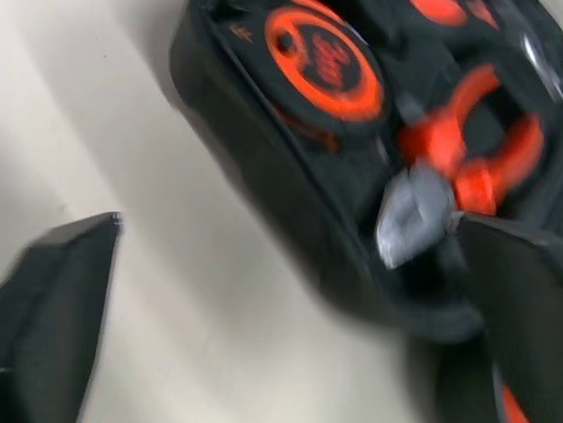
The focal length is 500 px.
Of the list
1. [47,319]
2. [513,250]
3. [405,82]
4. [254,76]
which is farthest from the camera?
[405,82]

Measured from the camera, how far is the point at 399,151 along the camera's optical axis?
0.189 metres

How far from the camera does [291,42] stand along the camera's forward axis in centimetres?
17.2

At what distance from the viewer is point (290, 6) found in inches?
7.21

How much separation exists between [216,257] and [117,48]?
86mm

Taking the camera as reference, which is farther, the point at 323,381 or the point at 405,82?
the point at 405,82

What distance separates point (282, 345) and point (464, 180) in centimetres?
9.4

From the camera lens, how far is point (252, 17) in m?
0.170

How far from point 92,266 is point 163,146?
95mm

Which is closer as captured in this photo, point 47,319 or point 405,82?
point 47,319

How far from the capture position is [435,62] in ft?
0.718

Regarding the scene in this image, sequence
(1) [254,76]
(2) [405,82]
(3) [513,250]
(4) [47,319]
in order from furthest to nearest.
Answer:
1. (2) [405,82]
2. (1) [254,76]
3. (3) [513,250]
4. (4) [47,319]

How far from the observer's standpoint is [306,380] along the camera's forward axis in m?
0.164

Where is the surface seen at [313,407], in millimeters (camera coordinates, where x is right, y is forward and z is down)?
(10, 161, 63)

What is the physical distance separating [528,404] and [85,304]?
0.072 m

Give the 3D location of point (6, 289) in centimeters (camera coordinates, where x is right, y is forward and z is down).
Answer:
(-3.8, 6.6, 1.1)

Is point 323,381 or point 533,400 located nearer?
point 533,400

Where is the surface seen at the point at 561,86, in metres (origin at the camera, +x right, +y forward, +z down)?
(0.146, 0.269, -0.066)

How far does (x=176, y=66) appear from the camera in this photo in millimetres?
174

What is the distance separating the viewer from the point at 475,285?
0.098m

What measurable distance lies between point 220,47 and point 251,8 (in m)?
0.026

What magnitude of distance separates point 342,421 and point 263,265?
0.057m

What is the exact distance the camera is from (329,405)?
164 millimetres
